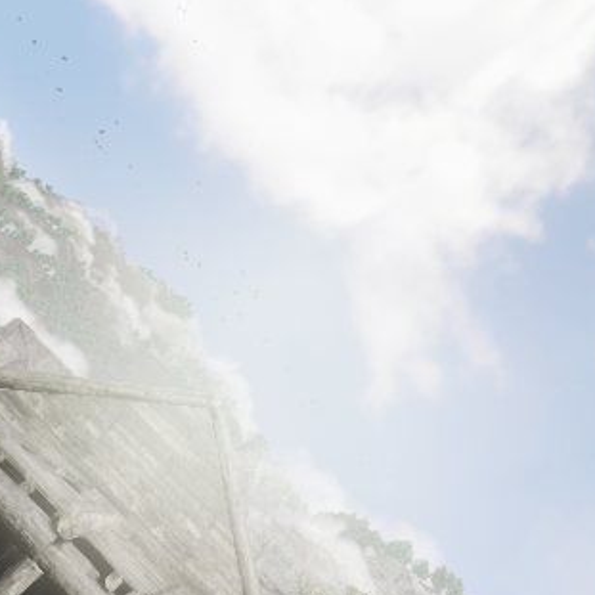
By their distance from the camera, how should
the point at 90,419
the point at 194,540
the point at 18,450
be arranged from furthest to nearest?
the point at 90,419 → the point at 194,540 → the point at 18,450

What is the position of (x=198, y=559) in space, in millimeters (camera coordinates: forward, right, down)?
(12610, -1943, 5072)

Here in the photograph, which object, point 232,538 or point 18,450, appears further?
point 232,538

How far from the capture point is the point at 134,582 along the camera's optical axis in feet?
34.5

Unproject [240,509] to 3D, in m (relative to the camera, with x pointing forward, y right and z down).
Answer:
(13.11, -1.17, 4.30)

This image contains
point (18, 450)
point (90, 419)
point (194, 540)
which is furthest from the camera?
point (90, 419)

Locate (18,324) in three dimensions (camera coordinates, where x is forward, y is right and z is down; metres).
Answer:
(43.73, -19.58, 1.70)

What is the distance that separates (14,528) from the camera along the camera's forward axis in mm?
10054

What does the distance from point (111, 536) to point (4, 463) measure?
2.29 metres

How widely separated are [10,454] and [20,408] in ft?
9.88

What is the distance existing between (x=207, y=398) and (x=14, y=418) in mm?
3969

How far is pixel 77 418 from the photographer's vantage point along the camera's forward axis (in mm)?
13634

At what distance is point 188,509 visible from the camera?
42.7 ft

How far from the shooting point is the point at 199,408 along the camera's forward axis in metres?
14.0

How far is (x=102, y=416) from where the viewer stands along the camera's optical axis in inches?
540

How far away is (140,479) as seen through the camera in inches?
519

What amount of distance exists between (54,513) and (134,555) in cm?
198

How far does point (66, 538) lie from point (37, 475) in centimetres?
138

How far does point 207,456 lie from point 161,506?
1313mm

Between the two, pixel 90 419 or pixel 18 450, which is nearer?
pixel 18 450

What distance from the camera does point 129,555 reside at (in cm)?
1134

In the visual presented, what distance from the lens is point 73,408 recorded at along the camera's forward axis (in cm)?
1372

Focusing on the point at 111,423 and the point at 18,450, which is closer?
the point at 18,450
